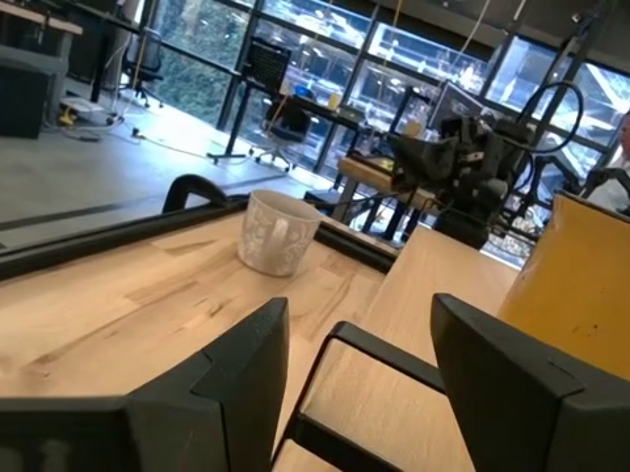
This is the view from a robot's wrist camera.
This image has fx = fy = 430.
### What's the depth of the spot at pixel [134, 159] in this frame? I need it in inches. Just the number.
125.7

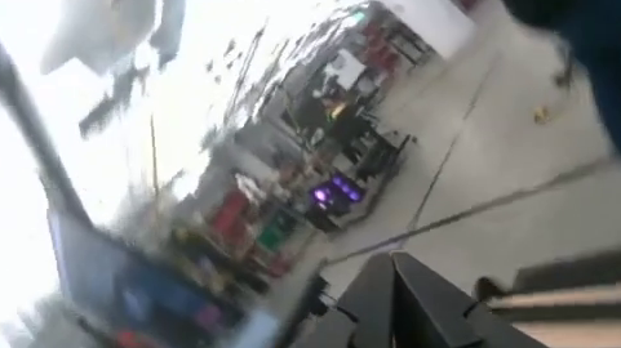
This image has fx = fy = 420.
### What's the depth of the spot at pixel [23, 277] in this frame? I need it in inches. Just the number.
161.4

